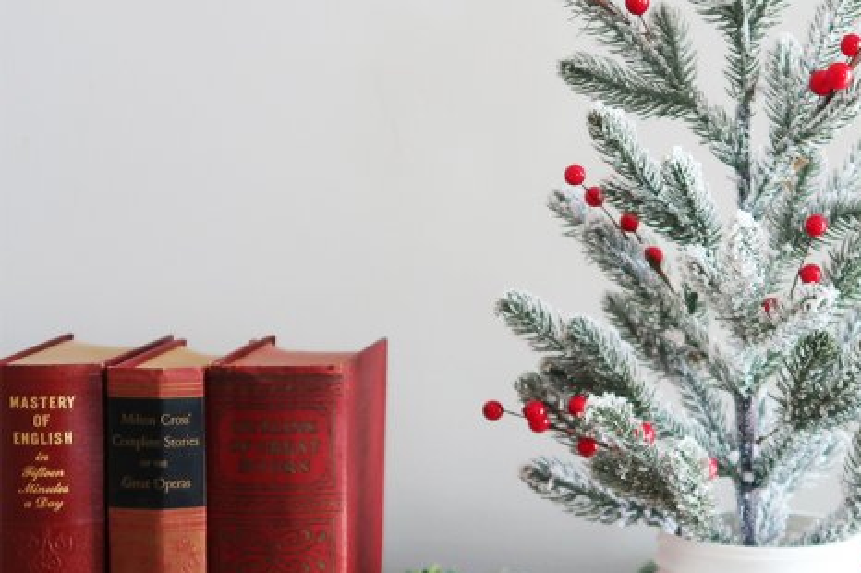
What's the distance from my viewpoint to the flocked christmas tree at [756, 270]?
Answer: I'd estimate 852 mm.
Please determine whether point [671, 485] is closer to the camera than point [462, 548]. (yes/no)
Answer: yes
closer one? the red berry sprig at [566, 422] / point [172, 61]
Answer: Should be the red berry sprig at [566, 422].
